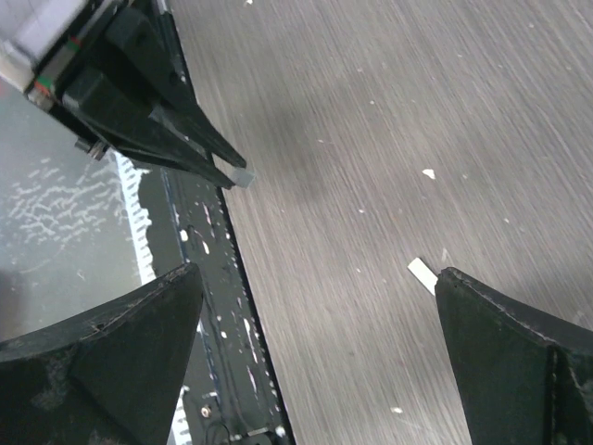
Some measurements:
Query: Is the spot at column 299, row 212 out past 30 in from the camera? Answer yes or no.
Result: no
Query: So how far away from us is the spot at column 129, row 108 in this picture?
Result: ~9 in
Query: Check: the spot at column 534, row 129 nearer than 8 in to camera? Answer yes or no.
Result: no
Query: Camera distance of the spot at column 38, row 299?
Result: ~21 in
